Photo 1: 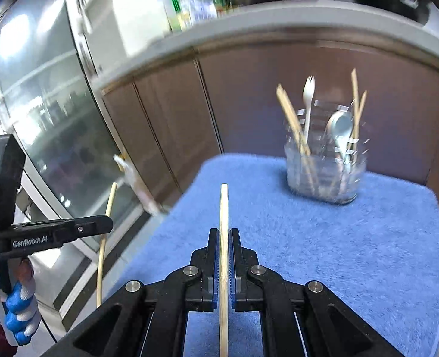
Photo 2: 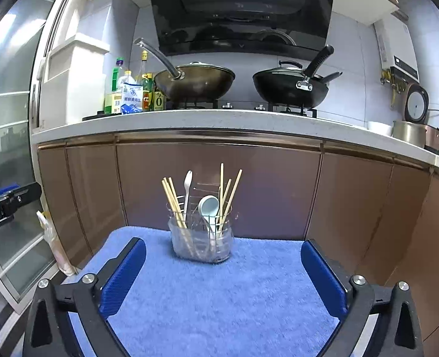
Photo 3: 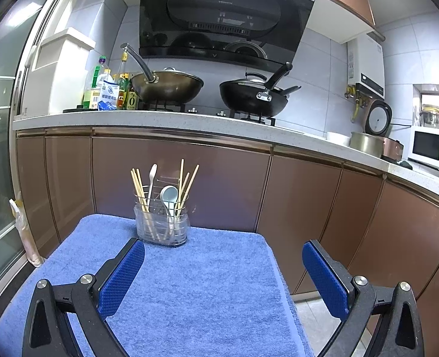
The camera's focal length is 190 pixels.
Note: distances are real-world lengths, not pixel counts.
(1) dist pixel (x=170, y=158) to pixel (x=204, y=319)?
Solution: 41.0cm.
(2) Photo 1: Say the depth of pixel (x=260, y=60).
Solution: 29.5cm.
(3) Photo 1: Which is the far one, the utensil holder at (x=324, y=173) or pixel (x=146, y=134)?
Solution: Pixel (x=146, y=134).
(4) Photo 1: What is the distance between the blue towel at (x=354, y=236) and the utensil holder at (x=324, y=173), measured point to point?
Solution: 11.5cm.
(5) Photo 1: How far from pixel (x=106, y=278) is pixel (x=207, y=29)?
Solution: 113.8cm.
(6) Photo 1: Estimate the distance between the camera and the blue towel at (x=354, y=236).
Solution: 22.3cm.
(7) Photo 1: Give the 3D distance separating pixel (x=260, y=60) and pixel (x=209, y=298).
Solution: 36.7cm.
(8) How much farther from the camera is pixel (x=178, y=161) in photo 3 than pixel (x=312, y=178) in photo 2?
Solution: 7.8cm.
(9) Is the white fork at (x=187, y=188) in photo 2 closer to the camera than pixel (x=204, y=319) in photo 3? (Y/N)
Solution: N.
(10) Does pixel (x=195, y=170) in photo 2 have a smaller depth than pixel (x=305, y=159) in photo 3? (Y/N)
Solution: Y.
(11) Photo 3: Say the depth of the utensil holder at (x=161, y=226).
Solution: 44.1cm.
